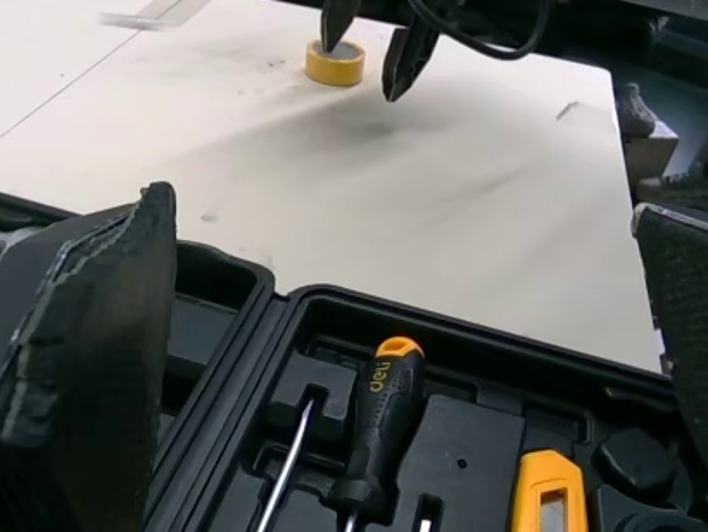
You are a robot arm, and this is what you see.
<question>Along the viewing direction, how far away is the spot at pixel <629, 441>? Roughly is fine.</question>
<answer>~27 cm.</answer>
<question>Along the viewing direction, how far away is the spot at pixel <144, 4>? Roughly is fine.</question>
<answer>~67 cm.</answer>
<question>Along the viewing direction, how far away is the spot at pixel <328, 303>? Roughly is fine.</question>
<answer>~30 cm.</answer>
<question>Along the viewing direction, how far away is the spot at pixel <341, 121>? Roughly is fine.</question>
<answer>~51 cm.</answer>
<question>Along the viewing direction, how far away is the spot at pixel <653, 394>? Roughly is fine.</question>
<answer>~28 cm.</answer>
